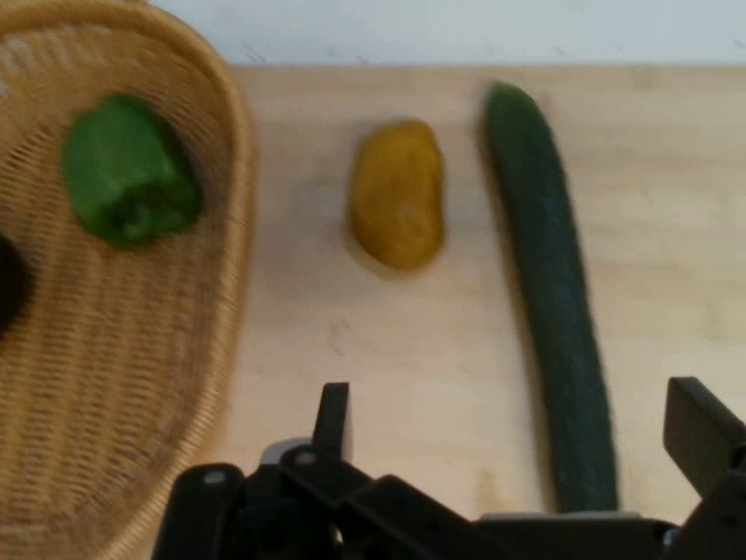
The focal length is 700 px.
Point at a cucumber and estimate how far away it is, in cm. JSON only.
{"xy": [521, 148], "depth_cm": 42.4}
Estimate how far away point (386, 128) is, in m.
0.455
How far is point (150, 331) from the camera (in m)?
0.421
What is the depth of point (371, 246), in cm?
41.1
